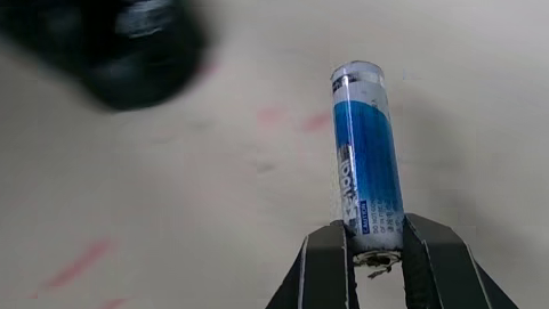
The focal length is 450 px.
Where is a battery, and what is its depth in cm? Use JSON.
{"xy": [365, 171], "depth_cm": 10.0}
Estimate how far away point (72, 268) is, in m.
0.151
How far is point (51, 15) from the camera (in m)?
0.175
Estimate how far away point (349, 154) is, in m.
0.103
